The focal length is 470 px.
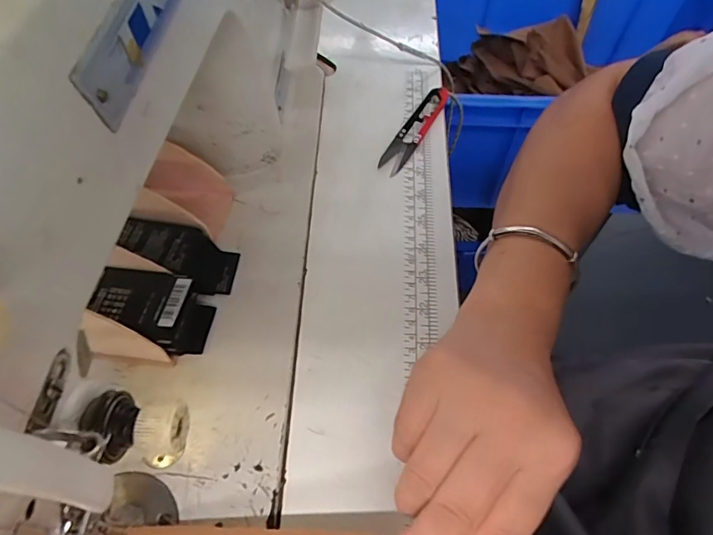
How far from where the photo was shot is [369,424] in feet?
0.95

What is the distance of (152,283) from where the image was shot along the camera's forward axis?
0.990 feet

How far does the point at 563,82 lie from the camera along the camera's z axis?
587 mm

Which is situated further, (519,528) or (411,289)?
(411,289)

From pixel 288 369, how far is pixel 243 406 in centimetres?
3.5

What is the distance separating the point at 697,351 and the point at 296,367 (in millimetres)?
426

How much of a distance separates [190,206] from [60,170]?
0.23 meters

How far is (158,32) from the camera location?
0.20m

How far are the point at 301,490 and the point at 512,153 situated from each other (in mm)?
494

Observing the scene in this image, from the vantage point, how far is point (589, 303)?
47.4 cm

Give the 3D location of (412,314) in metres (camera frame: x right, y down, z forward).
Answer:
(0.039, 0.033, 0.327)

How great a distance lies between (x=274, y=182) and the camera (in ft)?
1.29

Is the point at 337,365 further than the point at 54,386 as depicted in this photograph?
Yes

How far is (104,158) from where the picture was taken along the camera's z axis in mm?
171

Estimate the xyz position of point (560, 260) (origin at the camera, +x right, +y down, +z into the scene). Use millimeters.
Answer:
(122, -4, 275)

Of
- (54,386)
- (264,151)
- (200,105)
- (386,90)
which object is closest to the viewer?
(54,386)

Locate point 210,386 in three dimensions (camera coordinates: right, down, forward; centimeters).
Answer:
(-9.2, 7.6, 30.4)

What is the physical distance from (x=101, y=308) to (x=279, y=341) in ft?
0.36

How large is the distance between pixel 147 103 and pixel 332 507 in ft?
0.74

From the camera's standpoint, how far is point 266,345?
317mm

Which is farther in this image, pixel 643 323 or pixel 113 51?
pixel 643 323

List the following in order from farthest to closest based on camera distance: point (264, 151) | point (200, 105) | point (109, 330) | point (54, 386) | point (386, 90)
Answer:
point (386, 90), point (264, 151), point (200, 105), point (109, 330), point (54, 386)

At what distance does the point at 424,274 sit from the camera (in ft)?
1.13
